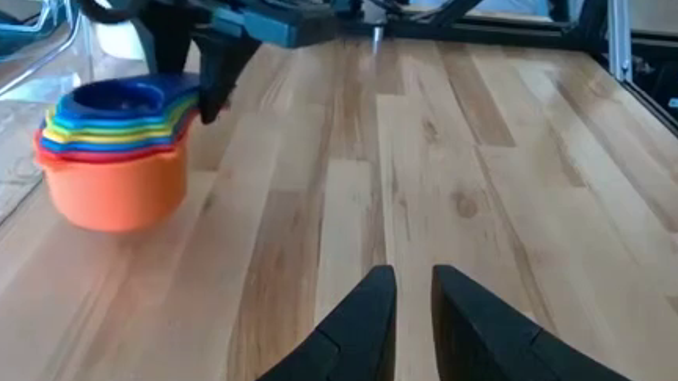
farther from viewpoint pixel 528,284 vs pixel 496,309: pixel 528,284
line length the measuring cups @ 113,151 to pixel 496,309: 10.2 inches
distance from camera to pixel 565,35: 28.7 inches
